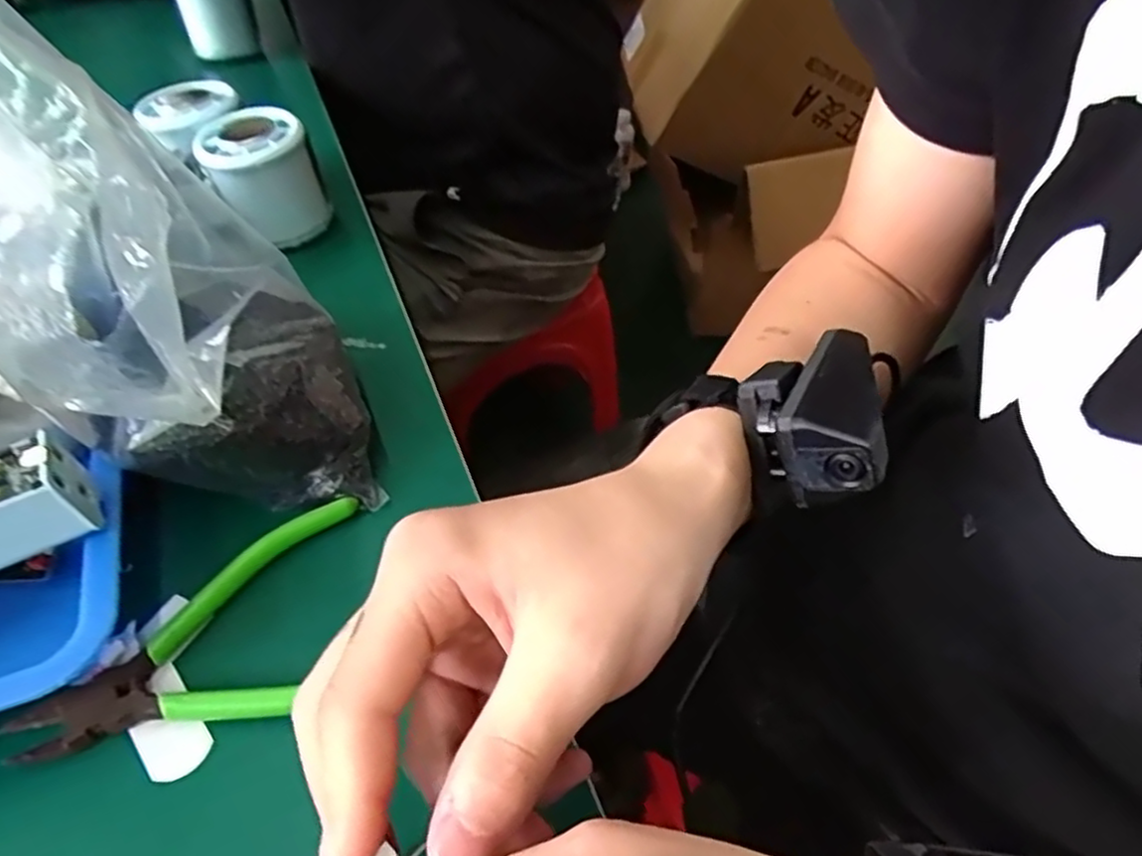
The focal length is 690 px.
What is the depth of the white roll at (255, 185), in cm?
39.0
